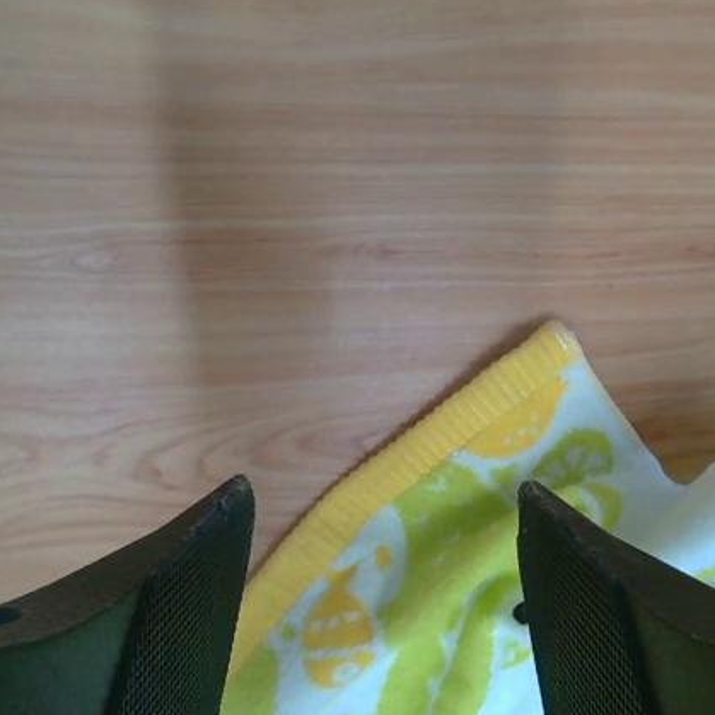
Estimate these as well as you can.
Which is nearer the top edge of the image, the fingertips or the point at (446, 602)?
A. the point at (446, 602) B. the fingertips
B. the fingertips
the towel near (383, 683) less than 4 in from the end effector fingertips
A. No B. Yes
A. No
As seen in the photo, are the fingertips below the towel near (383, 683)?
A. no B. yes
A. no
